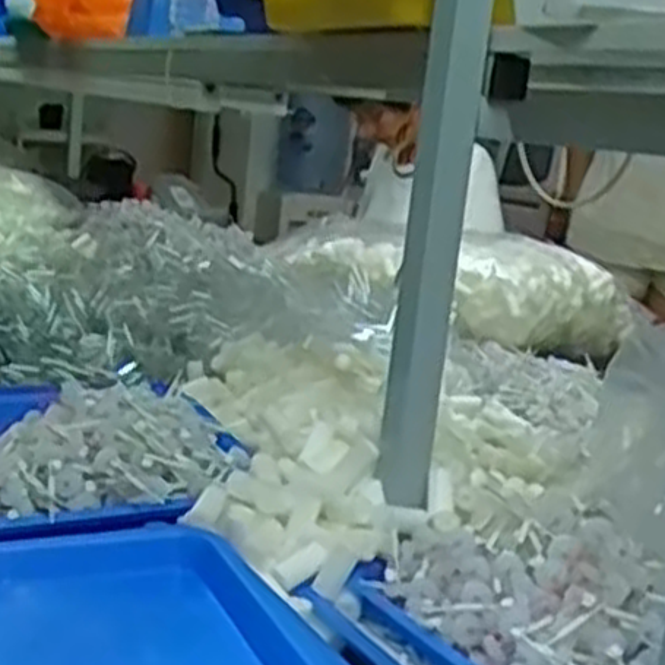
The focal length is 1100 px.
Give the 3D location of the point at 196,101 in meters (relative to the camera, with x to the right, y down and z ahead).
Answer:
(-0.170, -0.289, 1.368)

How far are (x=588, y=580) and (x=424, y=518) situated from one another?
0.150 meters

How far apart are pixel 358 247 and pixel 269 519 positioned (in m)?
1.114

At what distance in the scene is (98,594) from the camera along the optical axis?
2.561 feet

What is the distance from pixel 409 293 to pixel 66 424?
292mm

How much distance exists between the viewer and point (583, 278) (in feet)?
5.949

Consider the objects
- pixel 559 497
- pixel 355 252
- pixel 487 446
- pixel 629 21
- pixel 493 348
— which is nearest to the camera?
pixel 629 21

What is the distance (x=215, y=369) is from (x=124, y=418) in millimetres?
410

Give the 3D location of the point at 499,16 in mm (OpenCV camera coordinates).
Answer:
(122, -232, 813)

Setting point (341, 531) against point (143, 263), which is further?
point (143, 263)

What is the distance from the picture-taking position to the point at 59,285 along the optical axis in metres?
1.761

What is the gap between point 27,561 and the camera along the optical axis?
0.783m

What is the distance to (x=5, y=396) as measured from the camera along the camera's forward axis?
960 mm

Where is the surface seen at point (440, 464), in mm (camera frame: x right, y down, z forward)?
(88, 107, 898)

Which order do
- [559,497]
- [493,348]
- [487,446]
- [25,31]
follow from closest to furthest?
[559,497] < [487,446] < [493,348] < [25,31]

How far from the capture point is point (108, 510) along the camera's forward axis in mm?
843

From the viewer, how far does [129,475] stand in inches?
34.30

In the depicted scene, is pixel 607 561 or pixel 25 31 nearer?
pixel 607 561

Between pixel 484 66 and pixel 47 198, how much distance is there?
5.587 ft

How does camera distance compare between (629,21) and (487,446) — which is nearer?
(629,21)

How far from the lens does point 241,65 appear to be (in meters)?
1.334

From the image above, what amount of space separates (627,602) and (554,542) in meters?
0.061

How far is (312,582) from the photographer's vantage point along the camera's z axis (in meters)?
0.794
